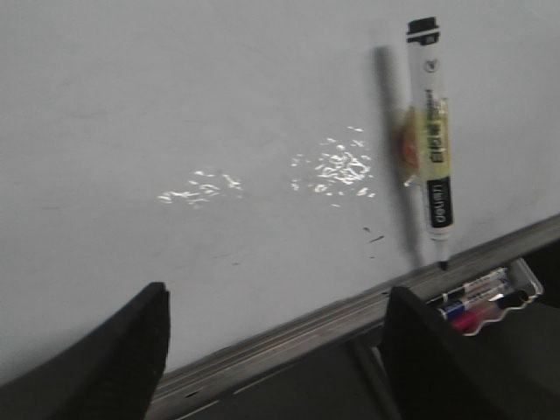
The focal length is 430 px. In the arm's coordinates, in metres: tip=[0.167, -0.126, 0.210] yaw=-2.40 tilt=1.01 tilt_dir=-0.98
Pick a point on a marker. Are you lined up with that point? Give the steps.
Marker: at (423, 37)
Spot straight below the gripper: (212, 398)
Error right in the image ≈ 0.065 m
Error up in the image ≈ 0.139 m
Image right, in the arm's axes = (cos(yaw), sin(yaw)) = (cos(-2.40), sin(-2.40)) = (-0.737, -0.675)
Image up, in the arm's axes = (-sin(yaw), cos(yaw)) = (0.675, -0.737)
Move = error right · image right + error up · image up = 0.065 · (-0.737, -0.675) + 0.139 · (0.675, -0.737) = (0.046, -0.146) m
Goal = tip + move = (0.167, -0.126) + (0.046, -0.146) = (0.213, -0.272) m
Length of the move = √(0.046² + (-0.146)²) = 0.153 m
Lined up (within 0.02 m)? 0.153 ≥ 0.02, so no
